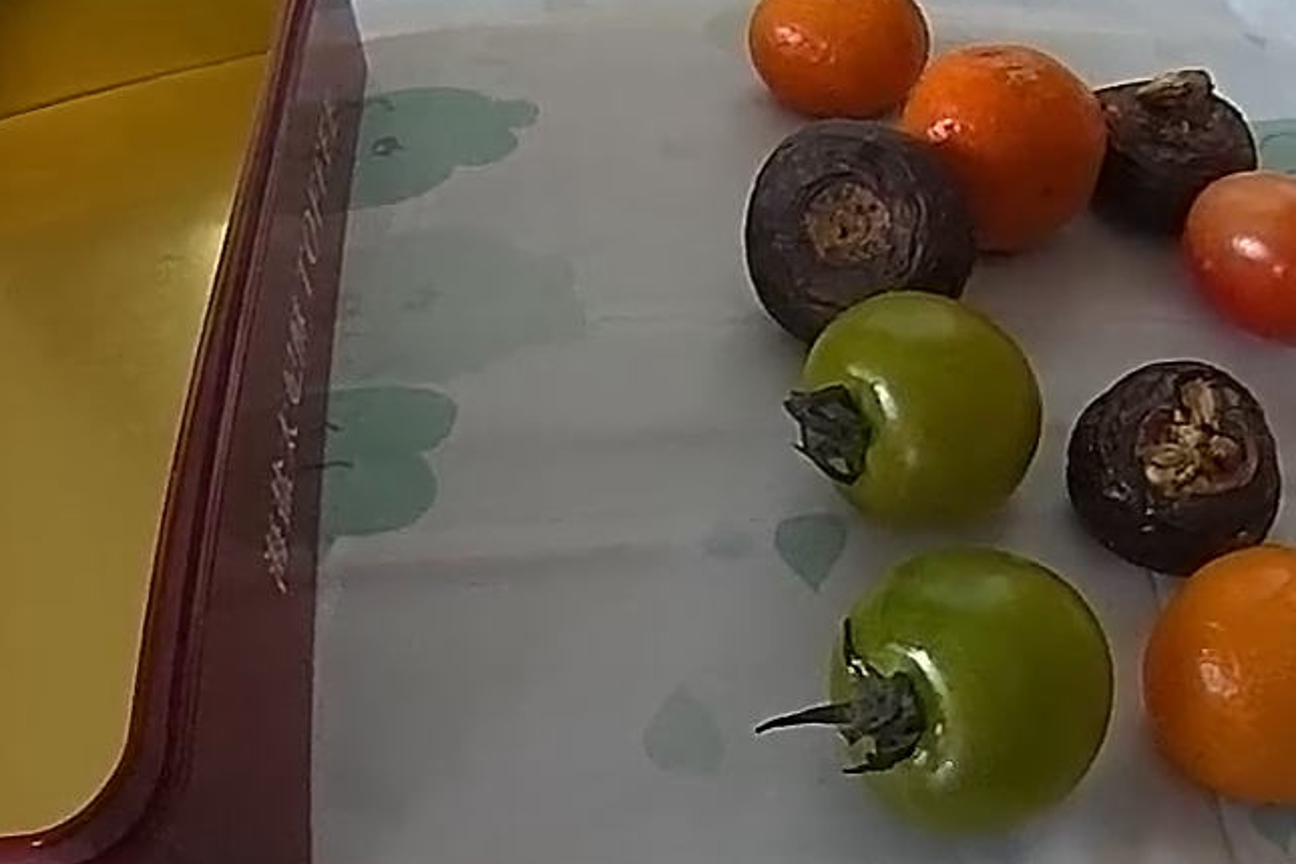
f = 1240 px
Prompt: If someone blew on the round green tomato located at (921, 394) from the side facing away from the middle of the photo, which way would it drift in the image, left or right?
(A) left
(B) right
Response: (A) left

Prompt: Pushing the round green tomato located at (921, 394) from its right side in the image, would it travel toward the middle or the edge of the photo?
(A) the edge
(B) the middle
Response: (B) the middle

